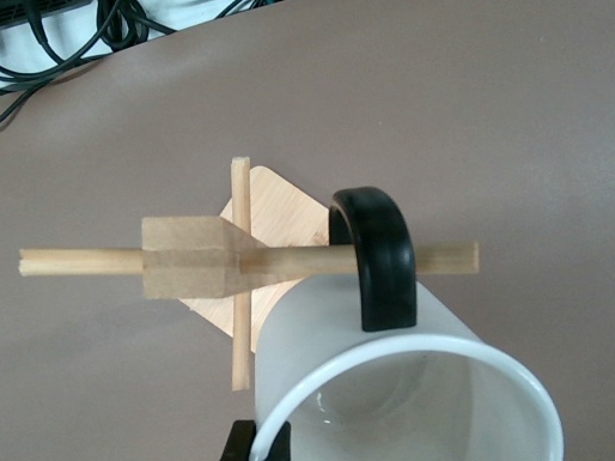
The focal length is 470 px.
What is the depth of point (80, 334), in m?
0.493
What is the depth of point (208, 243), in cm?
14.1
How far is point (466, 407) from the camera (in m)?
0.188
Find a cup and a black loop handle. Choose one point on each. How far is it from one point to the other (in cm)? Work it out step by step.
Cup: pixel (421, 410), depth ~ 21.3 cm
Black loop handle: pixel (365, 218), depth ~ 13.5 cm
Offset in the image plane ~ 8.5 cm
Depth offset = 21.3 - 13.5 = 7.8 cm
Distance = sqrt(offset in the image plane**2 + depth offset**2) = sqrt(8.5**2 + 7.8**2) = 11.5 cm
